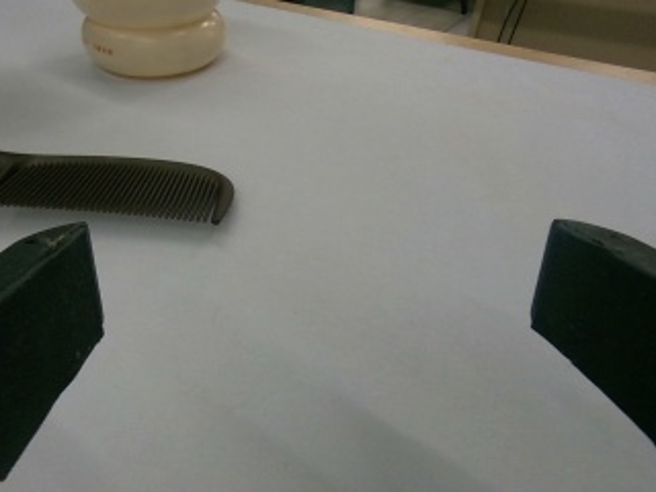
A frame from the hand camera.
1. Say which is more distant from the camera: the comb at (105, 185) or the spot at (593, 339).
the comb at (105, 185)
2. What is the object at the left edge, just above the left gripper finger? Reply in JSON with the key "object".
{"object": "comb"}
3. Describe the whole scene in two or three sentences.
A dark comb lies on a pale tabletop at the left, with a rounded cream-coloured object behind it, partly cut off by the top of the picture. Two dark gripper fingers reach in from the left and right sides. The space between the fingers is empty.
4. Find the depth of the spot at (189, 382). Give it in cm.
13.5cm
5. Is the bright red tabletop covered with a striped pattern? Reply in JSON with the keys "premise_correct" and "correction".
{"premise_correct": false, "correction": "The tabletop is not bright red; it is a plain pale grey or white, with no stripes."}
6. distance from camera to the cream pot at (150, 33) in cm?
28.0cm
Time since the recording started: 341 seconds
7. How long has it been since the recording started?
341 seconds
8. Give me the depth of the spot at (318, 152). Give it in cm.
24.2cm
